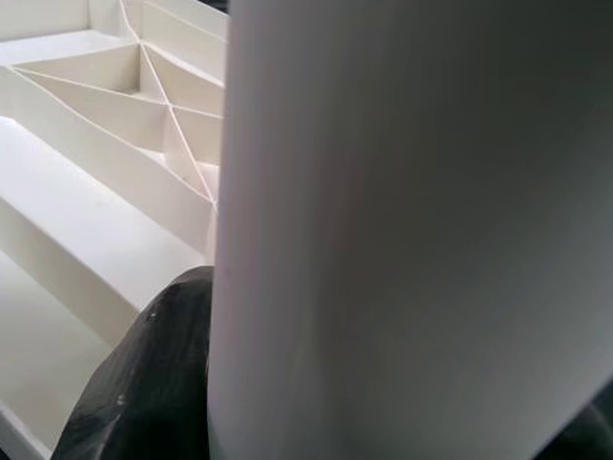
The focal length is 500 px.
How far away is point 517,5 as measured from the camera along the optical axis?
0.041 metres

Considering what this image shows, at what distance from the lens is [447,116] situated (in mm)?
45

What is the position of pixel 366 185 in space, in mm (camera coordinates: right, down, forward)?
(6, -4, 49)

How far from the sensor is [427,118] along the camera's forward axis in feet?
0.150

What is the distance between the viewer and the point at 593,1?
4.0cm

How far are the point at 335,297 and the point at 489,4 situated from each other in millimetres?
31

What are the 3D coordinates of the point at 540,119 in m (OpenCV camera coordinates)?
(0.020, -0.010, 0.044)

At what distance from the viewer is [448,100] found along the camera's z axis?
0.146 ft

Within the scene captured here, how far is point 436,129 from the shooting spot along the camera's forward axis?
4.6 cm

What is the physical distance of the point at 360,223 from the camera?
5.1 cm

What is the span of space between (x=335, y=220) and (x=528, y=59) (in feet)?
0.074

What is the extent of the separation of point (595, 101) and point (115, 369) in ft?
0.188

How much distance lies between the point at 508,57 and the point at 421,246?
19 mm

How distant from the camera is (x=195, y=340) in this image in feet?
0.206

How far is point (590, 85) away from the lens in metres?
0.043

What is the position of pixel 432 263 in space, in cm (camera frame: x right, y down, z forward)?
(1.3, 0.3, 5.1)

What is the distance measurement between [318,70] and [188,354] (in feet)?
0.121
